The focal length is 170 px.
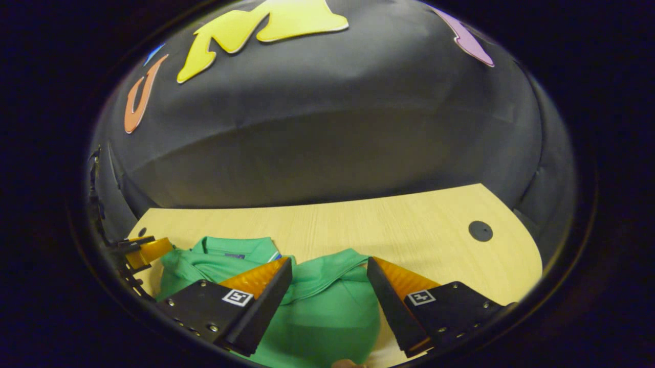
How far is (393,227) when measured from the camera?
0.777 ft

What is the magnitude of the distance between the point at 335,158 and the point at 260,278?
0.703 feet

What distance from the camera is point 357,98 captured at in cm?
19.3

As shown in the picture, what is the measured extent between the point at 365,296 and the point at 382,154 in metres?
0.234

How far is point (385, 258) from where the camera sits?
19.1 cm

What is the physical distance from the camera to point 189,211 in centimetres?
30.9

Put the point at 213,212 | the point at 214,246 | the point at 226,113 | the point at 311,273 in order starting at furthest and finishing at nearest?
the point at 213,212, the point at 214,246, the point at 226,113, the point at 311,273

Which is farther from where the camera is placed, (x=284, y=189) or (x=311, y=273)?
(x=284, y=189)

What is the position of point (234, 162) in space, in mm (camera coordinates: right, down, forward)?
(-162, -50, 244)

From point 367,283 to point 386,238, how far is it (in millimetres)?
89

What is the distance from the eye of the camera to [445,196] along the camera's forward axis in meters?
0.279

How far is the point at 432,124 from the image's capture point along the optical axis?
0.222m

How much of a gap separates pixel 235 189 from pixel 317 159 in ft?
0.571

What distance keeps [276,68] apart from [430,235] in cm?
35.4

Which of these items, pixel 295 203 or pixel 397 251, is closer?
pixel 397 251

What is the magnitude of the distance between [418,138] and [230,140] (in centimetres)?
31.3

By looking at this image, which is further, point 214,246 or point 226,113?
point 214,246

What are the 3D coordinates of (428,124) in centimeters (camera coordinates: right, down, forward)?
(17.0, -12.3, 22.2)

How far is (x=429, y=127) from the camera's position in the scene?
226 mm

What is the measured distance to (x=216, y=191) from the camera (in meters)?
0.282

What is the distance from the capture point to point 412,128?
0.226 m

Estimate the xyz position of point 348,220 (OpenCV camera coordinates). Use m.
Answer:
(0.032, 0.060, 0.264)

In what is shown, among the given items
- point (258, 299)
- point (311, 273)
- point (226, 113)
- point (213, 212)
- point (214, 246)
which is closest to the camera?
point (258, 299)
